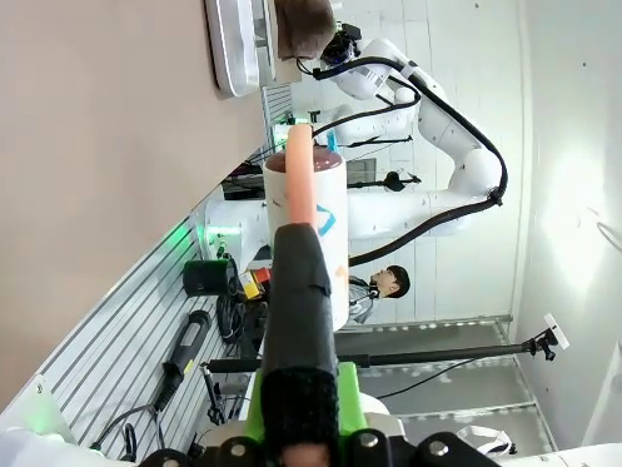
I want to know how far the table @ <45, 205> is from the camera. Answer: 30.6 centimeters
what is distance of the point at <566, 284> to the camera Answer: 313.9 centimeters
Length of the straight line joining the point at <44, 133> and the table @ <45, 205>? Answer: 5.7 centimeters
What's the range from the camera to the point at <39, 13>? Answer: 28.7 centimeters
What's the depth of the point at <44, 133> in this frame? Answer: 30.5 centimeters
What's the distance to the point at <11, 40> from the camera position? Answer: 25.8 centimeters
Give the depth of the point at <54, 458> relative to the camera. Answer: 32.8 centimeters
